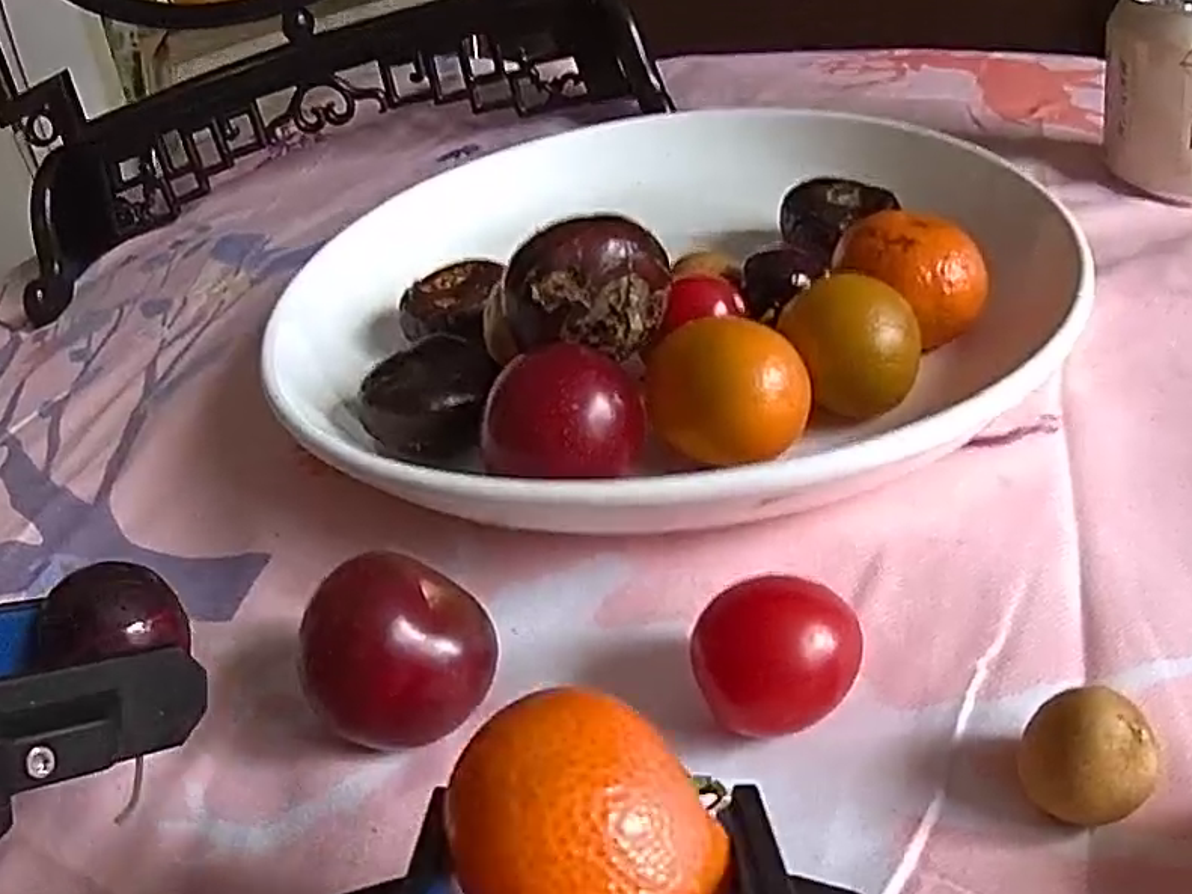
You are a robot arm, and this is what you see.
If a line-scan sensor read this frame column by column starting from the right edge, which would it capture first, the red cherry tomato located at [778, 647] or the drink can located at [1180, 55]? the drink can
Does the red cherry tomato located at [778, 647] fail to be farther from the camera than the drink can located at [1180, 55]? yes
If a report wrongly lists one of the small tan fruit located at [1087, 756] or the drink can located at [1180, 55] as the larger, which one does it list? the small tan fruit
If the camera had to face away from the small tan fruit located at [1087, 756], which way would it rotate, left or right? left
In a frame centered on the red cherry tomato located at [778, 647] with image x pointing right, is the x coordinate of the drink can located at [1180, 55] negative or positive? positive
